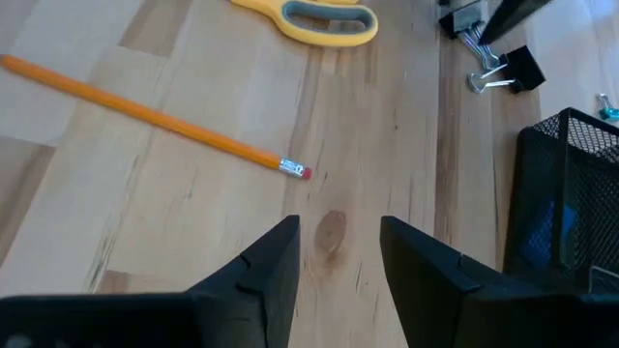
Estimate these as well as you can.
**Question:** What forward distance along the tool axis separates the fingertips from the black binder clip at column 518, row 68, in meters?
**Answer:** 0.160 meters.

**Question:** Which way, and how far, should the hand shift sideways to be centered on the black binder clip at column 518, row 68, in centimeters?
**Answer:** 14.7 centimeters to the right.

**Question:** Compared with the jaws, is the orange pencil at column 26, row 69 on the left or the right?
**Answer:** Left.

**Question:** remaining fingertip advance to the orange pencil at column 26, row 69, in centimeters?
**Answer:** 8.5 centimeters.

